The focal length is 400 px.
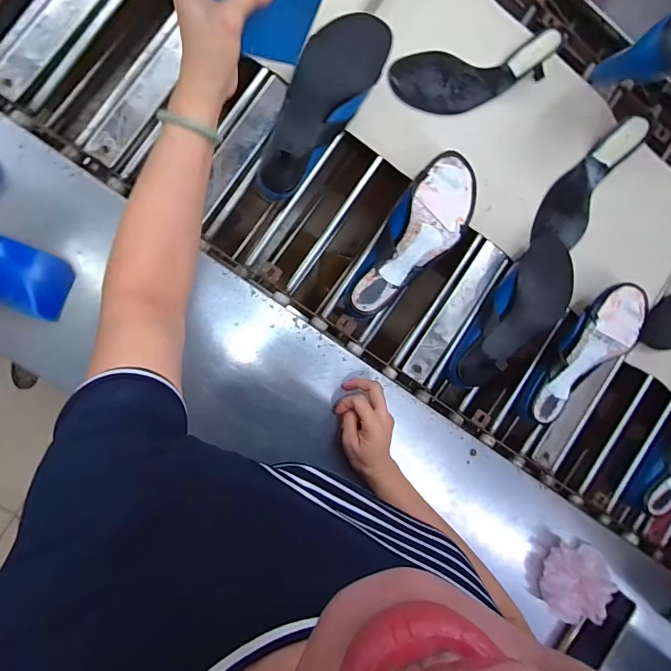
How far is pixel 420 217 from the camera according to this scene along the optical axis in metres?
0.531

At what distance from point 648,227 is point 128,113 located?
0.791 m

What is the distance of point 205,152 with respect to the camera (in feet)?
1.267

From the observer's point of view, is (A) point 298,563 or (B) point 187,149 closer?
(A) point 298,563

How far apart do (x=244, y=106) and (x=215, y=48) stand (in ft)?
0.715

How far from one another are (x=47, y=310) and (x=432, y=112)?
59.4 cm

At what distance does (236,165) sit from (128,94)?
0.529 ft

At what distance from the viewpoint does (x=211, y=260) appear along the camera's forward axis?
0.526 meters

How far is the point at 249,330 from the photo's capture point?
541 millimetres

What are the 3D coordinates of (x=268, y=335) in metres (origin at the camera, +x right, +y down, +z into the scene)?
(-0.091, 0.000, 0.547)

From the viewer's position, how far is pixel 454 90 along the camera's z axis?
0.609 m

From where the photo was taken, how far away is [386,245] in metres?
0.563

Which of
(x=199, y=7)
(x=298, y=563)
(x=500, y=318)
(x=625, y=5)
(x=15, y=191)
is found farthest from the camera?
(x=625, y=5)

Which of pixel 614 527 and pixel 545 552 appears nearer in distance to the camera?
pixel 545 552

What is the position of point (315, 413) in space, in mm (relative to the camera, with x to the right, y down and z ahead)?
(-29, 110, 562)

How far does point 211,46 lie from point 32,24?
356 mm

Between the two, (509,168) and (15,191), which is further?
(509,168)

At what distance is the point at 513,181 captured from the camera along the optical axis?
24.96 inches

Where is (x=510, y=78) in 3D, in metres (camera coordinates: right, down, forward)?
(0.264, -0.388, 0.605)

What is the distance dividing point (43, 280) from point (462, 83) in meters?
0.642

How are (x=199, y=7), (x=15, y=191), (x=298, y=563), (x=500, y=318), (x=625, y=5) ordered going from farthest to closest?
(x=625, y=5) → (x=500, y=318) → (x=15, y=191) → (x=199, y=7) → (x=298, y=563)

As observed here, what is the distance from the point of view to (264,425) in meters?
0.552

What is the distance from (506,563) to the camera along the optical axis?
63.7 cm
